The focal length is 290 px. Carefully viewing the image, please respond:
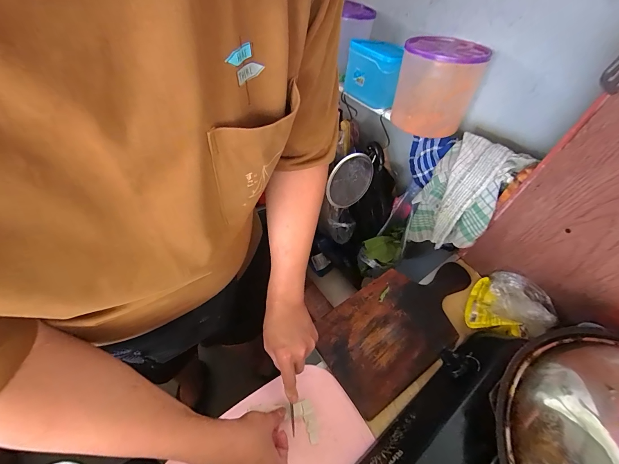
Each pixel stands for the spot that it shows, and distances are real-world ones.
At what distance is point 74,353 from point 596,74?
690 millimetres

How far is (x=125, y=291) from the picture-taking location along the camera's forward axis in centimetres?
25.1

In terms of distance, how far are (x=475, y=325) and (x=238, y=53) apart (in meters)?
0.555

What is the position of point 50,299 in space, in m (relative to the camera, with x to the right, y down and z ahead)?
(-0.182, 0.047, 0.205)

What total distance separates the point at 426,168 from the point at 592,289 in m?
0.324

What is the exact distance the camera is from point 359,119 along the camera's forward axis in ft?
2.667

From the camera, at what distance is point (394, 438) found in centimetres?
41.5

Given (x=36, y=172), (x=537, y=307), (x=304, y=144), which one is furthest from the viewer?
(x=537, y=307)

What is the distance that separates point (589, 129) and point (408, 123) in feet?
0.854

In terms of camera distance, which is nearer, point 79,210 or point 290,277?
point 79,210

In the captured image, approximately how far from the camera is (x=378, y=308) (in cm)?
56.9

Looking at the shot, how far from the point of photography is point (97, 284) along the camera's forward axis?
0.228m

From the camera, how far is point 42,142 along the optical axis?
16.7 cm

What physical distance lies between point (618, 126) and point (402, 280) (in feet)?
1.245

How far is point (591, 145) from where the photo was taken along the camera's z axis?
364 mm

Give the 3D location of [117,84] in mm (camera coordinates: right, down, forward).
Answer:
(-112, -86, 169)

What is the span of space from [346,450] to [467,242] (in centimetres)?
41.6

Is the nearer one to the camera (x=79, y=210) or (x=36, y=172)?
(x=36, y=172)

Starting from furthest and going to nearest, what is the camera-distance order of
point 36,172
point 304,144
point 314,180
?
point 314,180, point 304,144, point 36,172

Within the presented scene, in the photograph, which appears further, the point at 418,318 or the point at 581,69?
the point at 418,318

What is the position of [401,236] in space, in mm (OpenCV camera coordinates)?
(242, 12, 767)

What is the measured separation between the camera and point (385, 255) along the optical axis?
0.698m

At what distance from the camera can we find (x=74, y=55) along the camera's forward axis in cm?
15.3
